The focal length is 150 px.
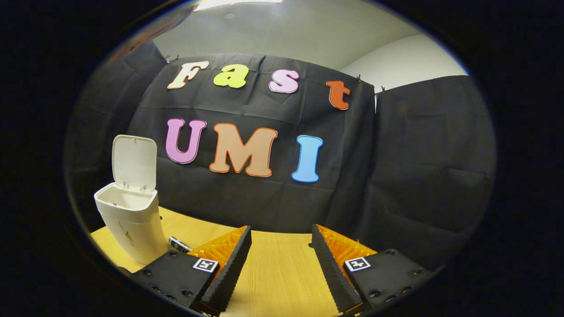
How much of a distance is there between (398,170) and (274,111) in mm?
793

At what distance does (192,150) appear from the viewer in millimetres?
706

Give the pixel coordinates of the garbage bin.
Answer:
(129,222)

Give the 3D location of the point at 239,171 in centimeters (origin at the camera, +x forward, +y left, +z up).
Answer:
(72.8, 21.4, -7.4)

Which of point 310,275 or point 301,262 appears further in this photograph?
point 301,262

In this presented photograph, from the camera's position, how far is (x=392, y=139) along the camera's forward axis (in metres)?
0.720

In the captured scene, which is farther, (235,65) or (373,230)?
(235,65)

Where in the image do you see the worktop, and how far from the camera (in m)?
(282,276), 0.330 m

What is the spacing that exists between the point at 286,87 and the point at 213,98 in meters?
0.454

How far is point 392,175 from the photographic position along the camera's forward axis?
66.7cm

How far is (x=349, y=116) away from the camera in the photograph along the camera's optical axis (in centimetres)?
88.0

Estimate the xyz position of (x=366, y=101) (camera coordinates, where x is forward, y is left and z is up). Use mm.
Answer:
(913, -629, 503)

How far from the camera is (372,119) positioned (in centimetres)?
88.9

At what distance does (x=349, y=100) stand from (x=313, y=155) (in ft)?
1.850

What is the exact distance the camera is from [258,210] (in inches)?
28.37

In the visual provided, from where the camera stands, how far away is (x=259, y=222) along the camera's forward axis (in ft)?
2.343

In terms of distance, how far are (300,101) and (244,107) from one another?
0.332 m

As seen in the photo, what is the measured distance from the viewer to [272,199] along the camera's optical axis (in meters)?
0.735

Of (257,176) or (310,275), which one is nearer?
(310,275)
